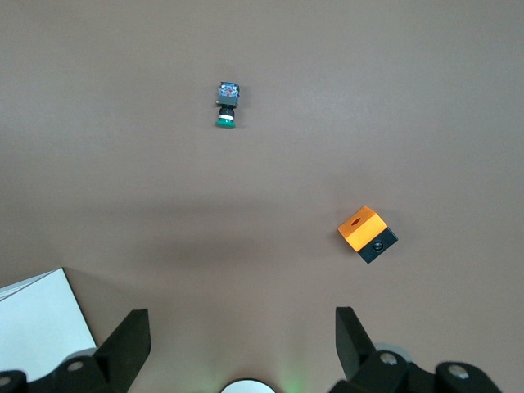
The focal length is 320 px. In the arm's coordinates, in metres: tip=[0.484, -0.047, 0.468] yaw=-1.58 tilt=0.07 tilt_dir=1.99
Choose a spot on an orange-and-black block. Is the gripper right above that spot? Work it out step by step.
Orange-and-black block: pixel (366, 232)
Going straight down, the gripper lands at: (271, 193)
Error right in the picture ≈ 0.170 m
Error up in the picture ≈ -0.063 m
Picture right, in the arm's axes = (cos(yaw), sin(yaw)) = (cos(-1.58), sin(-1.58)) = (-0.009, -1.000)
Picture up, in the arm's axes = (-sin(yaw), cos(yaw)) = (1.000, -0.009)
Move = error right × picture right + error up × picture up = 0.170 × (-0.009, -1.000) + (-0.063) × (1.000, -0.009) = (-0.065, -0.169) m
Goal = tip + move = (0.484, -0.047) + (-0.065, -0.169) = (0.419, -0.216) m
Length of the move = √((-0.065)² + (-0.169)²) = 0.181 m
Lined up (within 0.02 m)? 0.181 ≥ 0.02, so no
